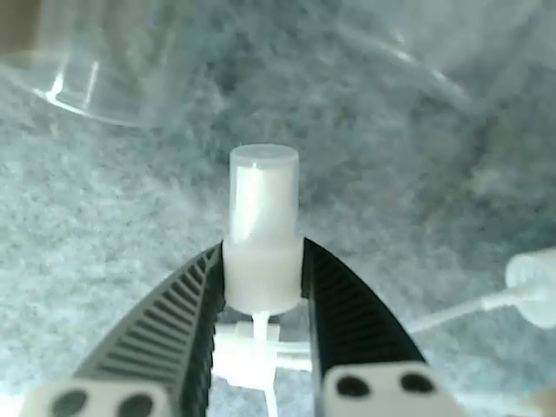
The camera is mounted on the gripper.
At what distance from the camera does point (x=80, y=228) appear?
Point (x=80, y=228) lies at roughly 0.15 m from the camera.
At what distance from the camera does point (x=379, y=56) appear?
Point (x=379, y=56) lies at roughly 0.13 m from the camera.
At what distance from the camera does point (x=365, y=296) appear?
Point (x=365, y=296) lies at roughly 0.11 m from the camera.
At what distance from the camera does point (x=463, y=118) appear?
Point (x=463, y=118) lies at roughly 0.14 m from the camera.
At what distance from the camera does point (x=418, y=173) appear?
Point (x=418, y=173) lies at roughly 0.14 m from the camera.
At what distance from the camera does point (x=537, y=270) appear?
Point (x=537, y=270) lies at roughly 0.15 m from the camera.
